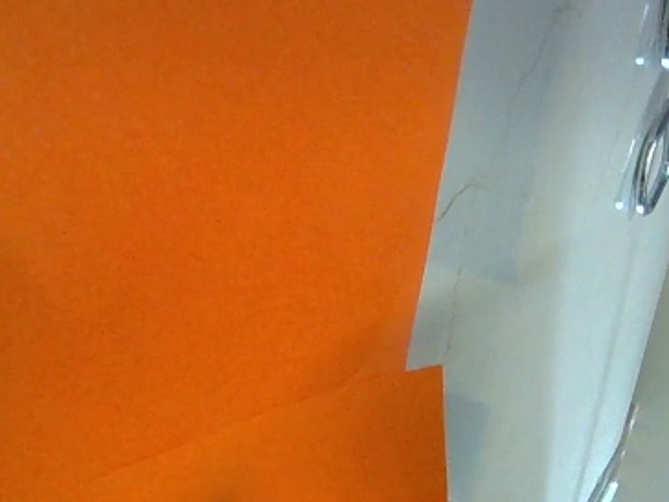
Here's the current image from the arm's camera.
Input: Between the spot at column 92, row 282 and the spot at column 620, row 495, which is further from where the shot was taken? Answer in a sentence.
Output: Of the pair the spot at column 620, row 495 and the spot at column 92, row 282, the one farther out is the spot at column 620, row 495.
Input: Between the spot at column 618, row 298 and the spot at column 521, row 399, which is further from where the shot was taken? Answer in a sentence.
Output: Of the pair the spot at column 521, row 399 and the spot at column 618, row 298, the one farther out is the spot at column 618, row 298.
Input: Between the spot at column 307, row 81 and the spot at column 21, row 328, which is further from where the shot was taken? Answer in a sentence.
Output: Of the pair the spot at column 21, row 328 and the spot at column 307, row 81, the one farther out is the spot at column 307, row 81.
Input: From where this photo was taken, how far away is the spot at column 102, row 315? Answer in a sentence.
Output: The spot at column 102, row 315 is at a depth of 6.5 centimeters.
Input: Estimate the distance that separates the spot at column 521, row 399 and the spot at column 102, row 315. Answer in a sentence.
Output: As the crow flies, the spot at column 521, row 399 to the spot at column 102, row 315 is 19.4 centimeters.
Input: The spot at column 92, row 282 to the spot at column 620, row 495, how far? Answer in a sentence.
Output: The segment joining the spot at column 92, row 282 and the spot at column 620, row 495 has a length of 70.0 centimeters.
